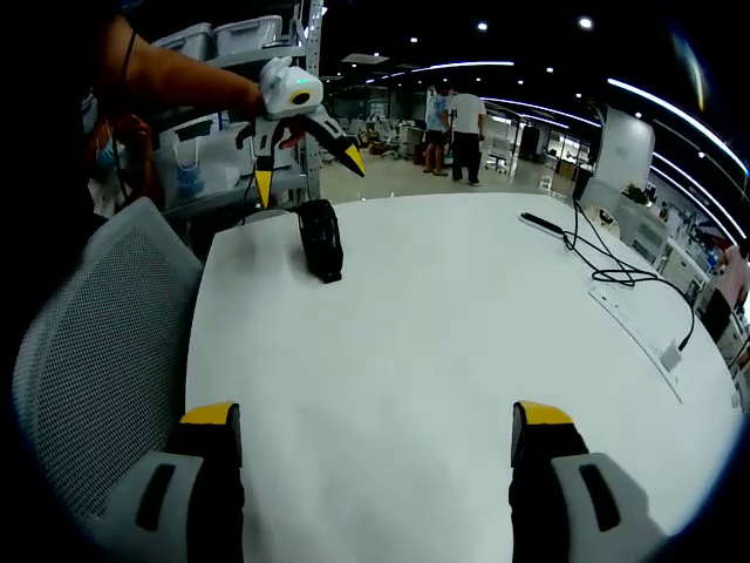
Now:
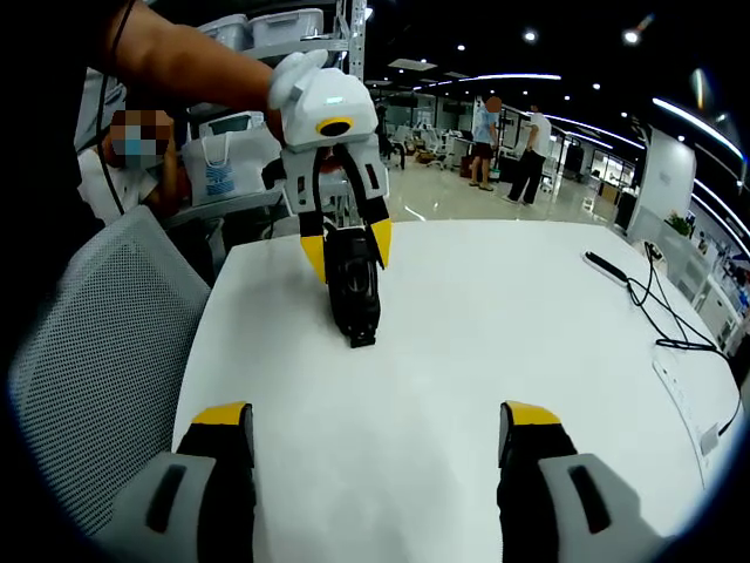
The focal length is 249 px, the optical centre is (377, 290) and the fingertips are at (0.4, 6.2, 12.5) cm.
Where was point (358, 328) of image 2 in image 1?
[327, 271]
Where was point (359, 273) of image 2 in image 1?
[326, 227]
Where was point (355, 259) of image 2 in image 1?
[322, 217]
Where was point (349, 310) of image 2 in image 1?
[319, 253]
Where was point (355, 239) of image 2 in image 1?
[320, 208]
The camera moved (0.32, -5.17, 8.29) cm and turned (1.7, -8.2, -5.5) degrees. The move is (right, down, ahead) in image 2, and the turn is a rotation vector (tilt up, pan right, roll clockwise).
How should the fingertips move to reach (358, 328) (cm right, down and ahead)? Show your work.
Same point in image 1: (327, 271)
Lens distortion: small
With the camera's turn undone = (327, 271) rotated by (-1.7, 8.2, 5.5) degrees = (365, 276)
Parallax in y = 276 - 328 = -52 px
Pixels from centre = 276 - 290 = -14 px
Depth = (focal length * move down - pixels from centre * move ahead) / parallax = (249 * (-5.17) - (-14) * 8.29) / (-52) = (-1287.33 - (-116.06)) / (-52) = -1171.27 / (-52) = 22.5 cm
Right of the camera = (x - centre x) * depth / focal length = (358 - 377) * 22.5 / 249 = -1.7 cm
Down from the camera = (y - centre y) * depth / focal length = (328 - 290) * 22.5 / 249 = 3.4 cm
Offset = (right, down, depth) - fingertips = (-1.7, 3.4, 22.5) - (0.4, 6.2, 12.5) = (-2.1, -2.8, 10.0) cm
Is that point where the fingertips would close? no
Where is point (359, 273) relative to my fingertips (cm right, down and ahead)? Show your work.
Same point in image 1: (326, 227)
Lens distortion: too large to triangulate
Depth by eye: about 21.8 cm
Right of the camera = (x - centre x) * depth / focal length = (359 - 377) * 21.8 / 249 = -1.6 cm
Down from the camera = (y - centre y) * depth / focal length = (273 - 290) * 21.8 / 249 = -1.5 cm
Offset = (right, down, depth) - fingertips = (-1.6, -1.5, 21.8) - (0.4, 6.2, 12.5) = (-2.0, -7.7, 9.3) cm
Is that point where the fingertips would close? no
